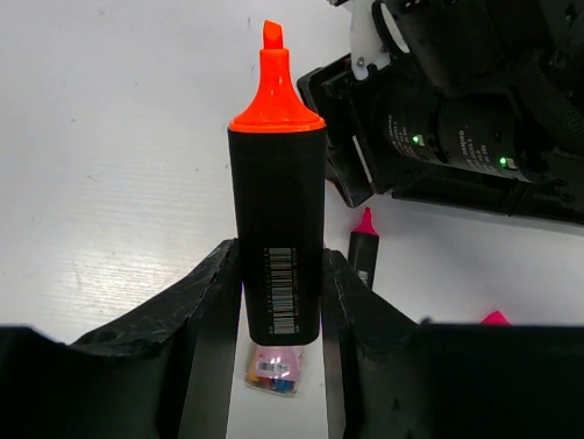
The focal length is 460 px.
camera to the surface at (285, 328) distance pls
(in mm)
Approximately 152 mm.
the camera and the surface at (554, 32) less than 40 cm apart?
Yes.
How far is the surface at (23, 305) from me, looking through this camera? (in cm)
Approximately 36 cm.
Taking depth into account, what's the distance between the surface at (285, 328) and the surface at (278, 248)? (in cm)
Approximately 3 cm.
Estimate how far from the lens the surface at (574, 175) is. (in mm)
Approximately 176 mm.
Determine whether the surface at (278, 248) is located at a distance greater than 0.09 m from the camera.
Yes.
